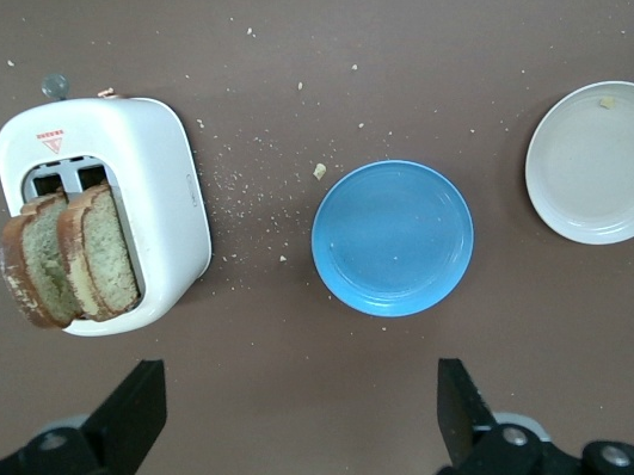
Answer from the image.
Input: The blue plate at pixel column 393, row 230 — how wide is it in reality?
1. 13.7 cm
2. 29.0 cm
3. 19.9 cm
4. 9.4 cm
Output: 3.
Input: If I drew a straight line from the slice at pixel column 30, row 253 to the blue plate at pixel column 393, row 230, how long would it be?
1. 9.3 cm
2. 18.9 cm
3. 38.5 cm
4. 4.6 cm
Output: 3.
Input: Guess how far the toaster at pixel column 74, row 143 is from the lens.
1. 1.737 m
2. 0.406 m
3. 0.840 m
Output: 2.
